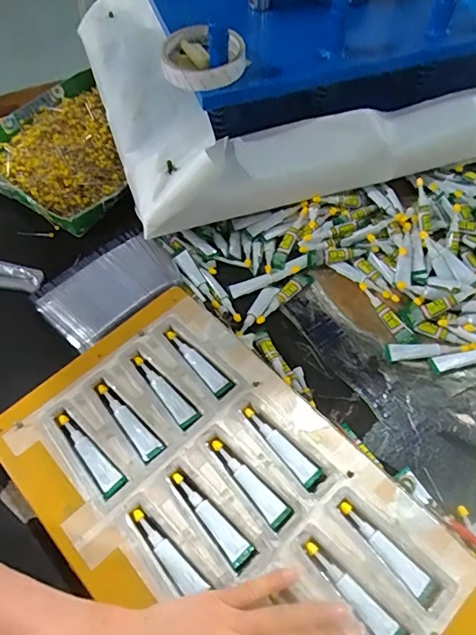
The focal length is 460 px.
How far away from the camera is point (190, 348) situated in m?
0.450

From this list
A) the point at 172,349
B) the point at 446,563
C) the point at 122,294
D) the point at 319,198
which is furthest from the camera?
the point at 319,198

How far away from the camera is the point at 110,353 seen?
1.464 feet

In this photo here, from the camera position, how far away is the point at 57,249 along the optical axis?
0.587 metres

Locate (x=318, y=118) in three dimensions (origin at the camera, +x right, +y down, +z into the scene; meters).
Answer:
(0.091, -0.224, 0.513)

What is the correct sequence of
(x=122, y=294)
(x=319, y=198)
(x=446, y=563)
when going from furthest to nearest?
(x=319, y=198), (x=122, y=294), (x=446, y=563)

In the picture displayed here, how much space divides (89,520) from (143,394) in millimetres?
113

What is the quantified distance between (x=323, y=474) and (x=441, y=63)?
0.490 meters

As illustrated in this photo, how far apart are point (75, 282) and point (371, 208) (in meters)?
0.366

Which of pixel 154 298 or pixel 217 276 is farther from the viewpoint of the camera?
pixel 217 276

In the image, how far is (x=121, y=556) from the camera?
35.4cm

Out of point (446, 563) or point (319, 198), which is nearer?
point (446, 563)

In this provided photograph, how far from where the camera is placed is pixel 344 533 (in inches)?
14.16

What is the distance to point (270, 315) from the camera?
1.664 feet

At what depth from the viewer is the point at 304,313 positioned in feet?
1.680

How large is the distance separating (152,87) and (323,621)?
60.6cm

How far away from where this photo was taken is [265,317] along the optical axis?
1.657ft

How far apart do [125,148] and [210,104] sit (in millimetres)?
136

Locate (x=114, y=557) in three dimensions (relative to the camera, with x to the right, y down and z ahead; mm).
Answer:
(-96, 186, 353)

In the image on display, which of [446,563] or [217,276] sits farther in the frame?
[217,276]

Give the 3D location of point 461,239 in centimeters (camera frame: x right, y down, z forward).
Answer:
(25.8, -9.0, 52.5)

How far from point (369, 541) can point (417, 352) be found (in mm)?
199

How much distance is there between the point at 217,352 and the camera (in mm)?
451
